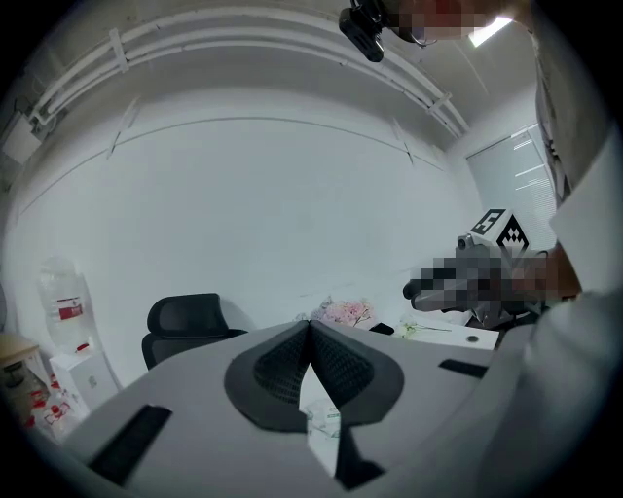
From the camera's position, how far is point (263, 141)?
27.79 inches

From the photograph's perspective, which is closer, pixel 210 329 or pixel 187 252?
pixel 210 329

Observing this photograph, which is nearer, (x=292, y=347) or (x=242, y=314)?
(x=292, y=347)

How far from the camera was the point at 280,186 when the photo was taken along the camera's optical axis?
0.708 m

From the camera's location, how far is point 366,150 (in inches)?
37.09

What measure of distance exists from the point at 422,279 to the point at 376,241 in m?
0.680

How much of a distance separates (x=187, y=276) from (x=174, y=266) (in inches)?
3.05

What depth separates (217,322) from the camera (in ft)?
1.486

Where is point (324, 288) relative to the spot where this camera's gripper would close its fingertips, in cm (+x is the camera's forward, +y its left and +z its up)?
(60.6, -6.1, -15.0)

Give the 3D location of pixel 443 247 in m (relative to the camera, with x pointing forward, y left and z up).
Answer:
(1.129, -1.273, 0.004)

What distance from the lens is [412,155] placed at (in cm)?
116.5

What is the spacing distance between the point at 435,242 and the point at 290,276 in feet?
4.252

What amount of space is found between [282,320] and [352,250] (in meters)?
0.511

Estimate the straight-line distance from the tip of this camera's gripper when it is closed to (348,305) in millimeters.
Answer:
383

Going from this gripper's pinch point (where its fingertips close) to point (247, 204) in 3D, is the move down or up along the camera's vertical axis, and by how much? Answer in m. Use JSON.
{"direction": "up", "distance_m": 0.258}

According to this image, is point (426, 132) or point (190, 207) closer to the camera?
point (190, 207)

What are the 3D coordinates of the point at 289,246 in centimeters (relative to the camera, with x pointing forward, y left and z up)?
(68.8, 10.1, 0.7)

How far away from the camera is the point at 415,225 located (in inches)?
39.50

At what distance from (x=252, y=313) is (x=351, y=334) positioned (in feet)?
2.109

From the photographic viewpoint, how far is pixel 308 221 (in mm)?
730

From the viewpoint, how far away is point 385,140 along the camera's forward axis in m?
1.053

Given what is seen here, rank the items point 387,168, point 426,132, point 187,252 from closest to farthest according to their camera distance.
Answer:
point 187,252
point 387,168
point 426,132

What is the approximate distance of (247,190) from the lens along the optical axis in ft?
2.147

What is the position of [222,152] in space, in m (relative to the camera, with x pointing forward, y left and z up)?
(0.629, 0.470, 0.511)

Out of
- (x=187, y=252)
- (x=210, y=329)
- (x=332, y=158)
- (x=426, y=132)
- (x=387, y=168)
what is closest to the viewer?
(x=210, y=329)

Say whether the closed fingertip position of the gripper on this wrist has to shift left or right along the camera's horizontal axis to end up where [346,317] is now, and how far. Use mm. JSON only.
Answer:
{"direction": "right", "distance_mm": 102}

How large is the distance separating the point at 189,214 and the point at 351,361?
31.26 inches
